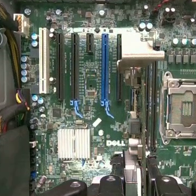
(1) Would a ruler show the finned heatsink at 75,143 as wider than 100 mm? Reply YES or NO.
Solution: NO
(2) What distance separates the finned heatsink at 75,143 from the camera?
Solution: About 293 mm
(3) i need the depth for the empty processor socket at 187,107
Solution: About 297 mm
